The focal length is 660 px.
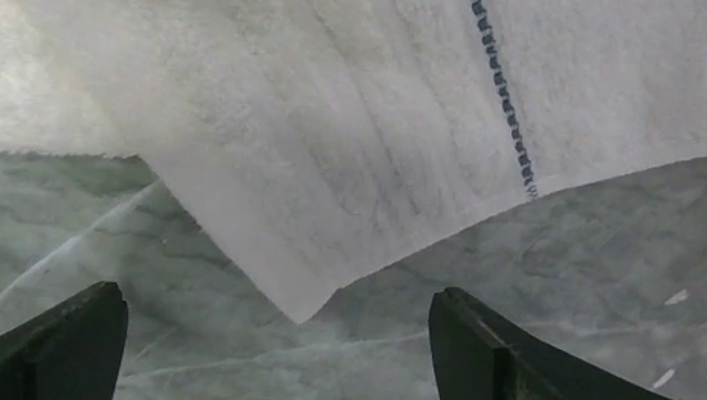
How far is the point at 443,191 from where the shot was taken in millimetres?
161

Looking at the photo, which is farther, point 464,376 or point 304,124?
point 304,124

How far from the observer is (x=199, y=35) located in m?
0.12

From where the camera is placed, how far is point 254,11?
125mm

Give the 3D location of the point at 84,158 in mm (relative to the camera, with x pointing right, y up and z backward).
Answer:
(-58, 9, -138)

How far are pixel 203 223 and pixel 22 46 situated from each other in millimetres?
54

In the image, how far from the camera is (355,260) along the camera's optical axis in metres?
0.17

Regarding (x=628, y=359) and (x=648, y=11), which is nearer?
(x=648, y=11)

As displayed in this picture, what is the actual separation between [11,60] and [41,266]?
51mm

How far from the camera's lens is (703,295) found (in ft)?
0.68

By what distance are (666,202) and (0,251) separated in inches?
6.69

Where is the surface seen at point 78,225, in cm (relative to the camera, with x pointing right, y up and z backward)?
(-6.2, -0.6, -14.3)

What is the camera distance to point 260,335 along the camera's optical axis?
169 mm

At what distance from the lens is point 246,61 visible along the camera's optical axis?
0.430 feet

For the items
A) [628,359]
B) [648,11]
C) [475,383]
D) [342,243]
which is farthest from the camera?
[628,359]

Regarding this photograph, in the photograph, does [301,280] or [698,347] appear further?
[698,347]

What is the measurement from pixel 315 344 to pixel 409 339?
0.088 feet

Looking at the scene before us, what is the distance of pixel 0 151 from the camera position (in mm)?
132

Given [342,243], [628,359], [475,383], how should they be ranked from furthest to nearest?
[628,359] → [342,243] → [475,383]

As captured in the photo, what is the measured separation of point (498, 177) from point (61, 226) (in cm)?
10.0

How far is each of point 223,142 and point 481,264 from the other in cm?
7.8

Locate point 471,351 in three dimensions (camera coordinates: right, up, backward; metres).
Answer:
(0.020, -0.026, -0.114)

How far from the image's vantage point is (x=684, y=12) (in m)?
0.14
